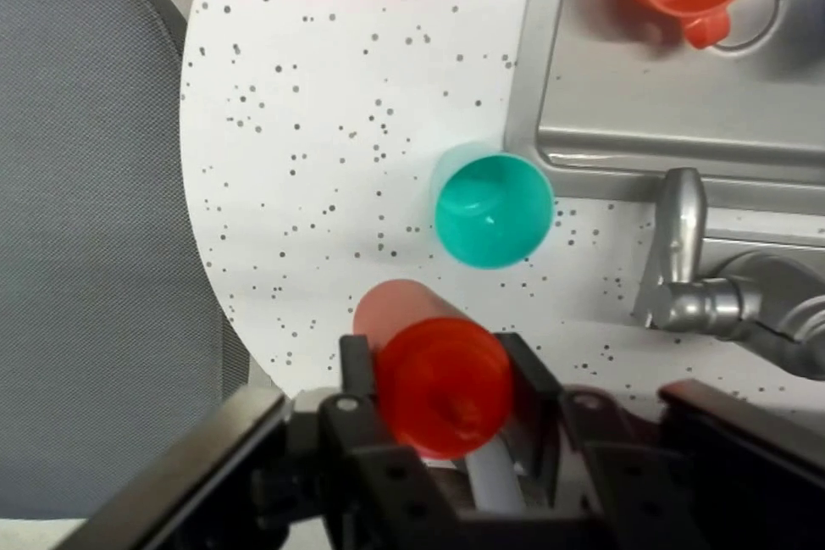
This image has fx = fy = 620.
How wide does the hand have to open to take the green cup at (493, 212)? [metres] Just about 0.047 metres.
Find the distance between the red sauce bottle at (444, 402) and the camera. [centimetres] Close to 15.2 centimetres.
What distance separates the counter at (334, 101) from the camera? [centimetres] Depth: 30.6 centimetres.
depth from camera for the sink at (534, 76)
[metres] Depth: 0.286 metres.
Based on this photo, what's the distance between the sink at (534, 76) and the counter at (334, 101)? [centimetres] Around 9.4 centimetres, point to point.
